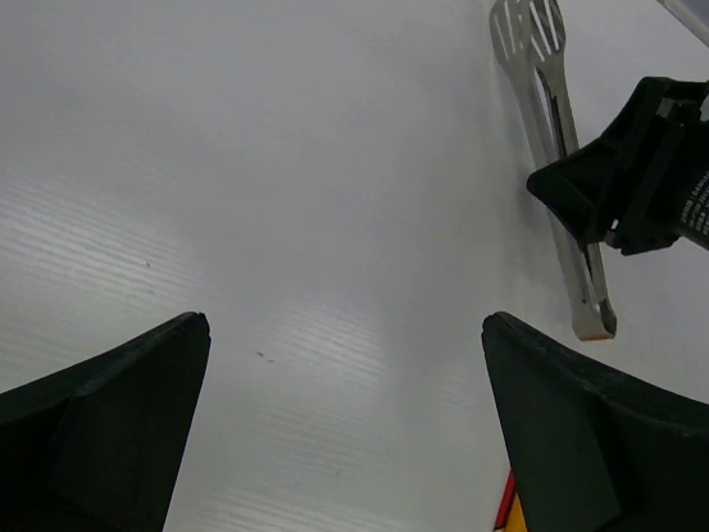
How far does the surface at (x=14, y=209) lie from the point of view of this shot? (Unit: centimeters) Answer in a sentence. That's 25.4 cm.
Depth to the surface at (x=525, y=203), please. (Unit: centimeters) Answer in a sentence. It's about 38.9 cm away.
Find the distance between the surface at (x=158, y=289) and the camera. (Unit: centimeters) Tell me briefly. Close to 27.7 cm.
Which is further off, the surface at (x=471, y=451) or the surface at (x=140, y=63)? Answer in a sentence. I'd go with the surface at (x=471, y=451).
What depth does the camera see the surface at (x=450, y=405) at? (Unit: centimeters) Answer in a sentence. It's about 34.2 cm away.
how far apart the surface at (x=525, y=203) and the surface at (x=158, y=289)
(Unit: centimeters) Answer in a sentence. It comes to 27.3 cm.
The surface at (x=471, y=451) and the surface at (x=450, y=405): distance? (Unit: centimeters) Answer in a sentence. That's roughly 3.6 cm.
